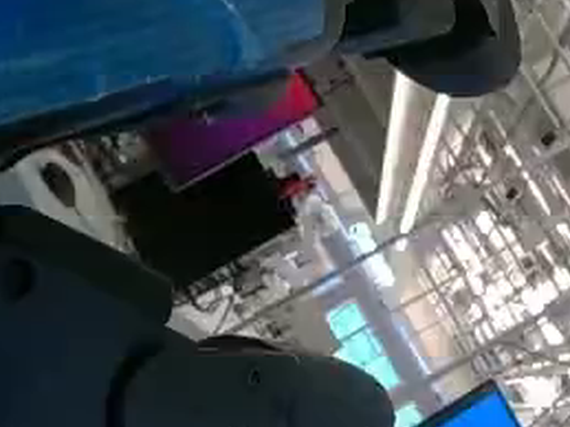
distance from camera to the point at <223, 221>:
4.6ft.
3D dist the point at <483, 185> to the point at <267, 194>:
16.4ft.
which farther the point at <483, 185> or the point at <267, 194>:
The point at <483, 185>.
est. distance the point at <223, 221> to the point at <260, 225>:
0.2ft.
nearer item, the point at <260, 225> vs the point at <546, 271>:
The point at <260, 225>.
depth to the point at <546, 377>:
20.1ft.
the point at <469, 159> range from camera:
20.3ft.
